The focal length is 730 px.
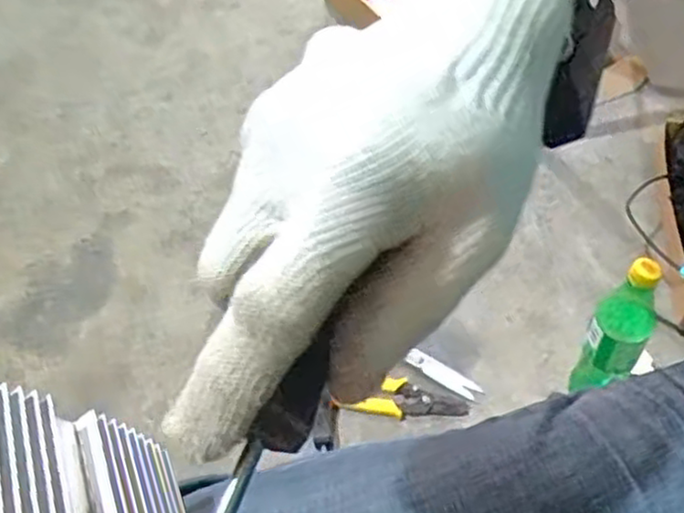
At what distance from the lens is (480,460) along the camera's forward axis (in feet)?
1.079

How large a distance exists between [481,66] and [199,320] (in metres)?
0.809

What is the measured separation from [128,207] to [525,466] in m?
0.839

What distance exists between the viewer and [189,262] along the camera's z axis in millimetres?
1012

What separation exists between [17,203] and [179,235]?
0.793ft

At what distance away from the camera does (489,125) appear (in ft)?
0.707

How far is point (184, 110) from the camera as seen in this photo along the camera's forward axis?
1.159m

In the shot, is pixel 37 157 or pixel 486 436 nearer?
pixel 486 436

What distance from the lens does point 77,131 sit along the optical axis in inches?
44.61

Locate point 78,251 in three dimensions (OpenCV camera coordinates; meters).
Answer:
(-0.366, -0.007, 1.015)

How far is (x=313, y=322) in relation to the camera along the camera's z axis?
7.97 inches

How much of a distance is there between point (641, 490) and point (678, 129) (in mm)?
953

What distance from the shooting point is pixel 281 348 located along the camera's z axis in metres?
0.198

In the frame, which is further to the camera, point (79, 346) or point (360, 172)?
point (79, 346)

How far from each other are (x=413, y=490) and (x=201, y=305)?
2.309 feet

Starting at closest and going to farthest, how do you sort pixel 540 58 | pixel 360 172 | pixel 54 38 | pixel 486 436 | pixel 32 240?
pixel 360 172 → pixel 540 58 → pixel 486 436 → pixel 32 240 → pixel 54 38

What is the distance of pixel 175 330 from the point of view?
962 mm

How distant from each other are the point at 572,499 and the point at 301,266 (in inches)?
7.20

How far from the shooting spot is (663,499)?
0.304 meters

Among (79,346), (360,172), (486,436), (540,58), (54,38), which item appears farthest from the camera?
(54,38)

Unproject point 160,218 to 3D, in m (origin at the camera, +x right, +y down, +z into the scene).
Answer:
(-0.262, -0.055, 1.052)

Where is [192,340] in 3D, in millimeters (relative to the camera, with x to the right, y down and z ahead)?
(-198, 110, 966)

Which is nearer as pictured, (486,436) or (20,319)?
(486,436)
